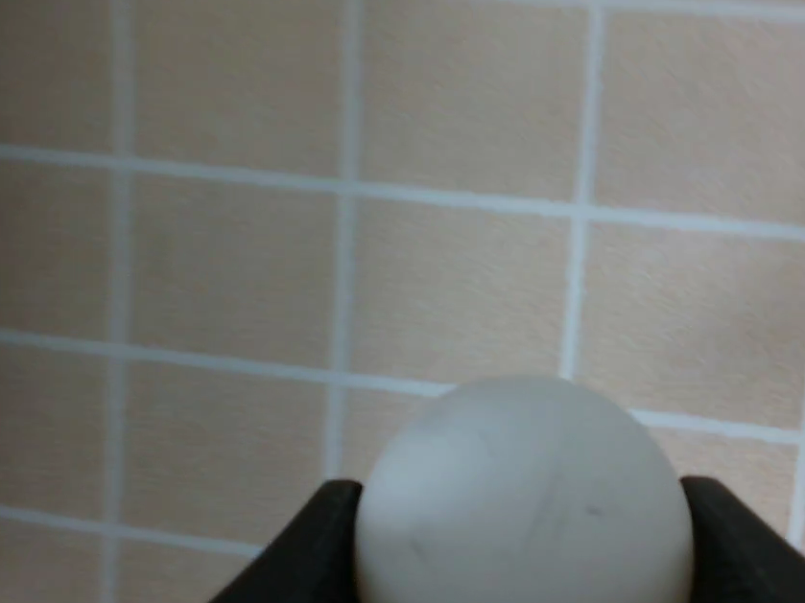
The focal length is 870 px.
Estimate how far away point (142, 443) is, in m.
0.177
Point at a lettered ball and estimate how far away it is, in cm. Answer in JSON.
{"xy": [522, 529], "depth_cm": 8.8}
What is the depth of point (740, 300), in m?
0.161
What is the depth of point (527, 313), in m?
0.165
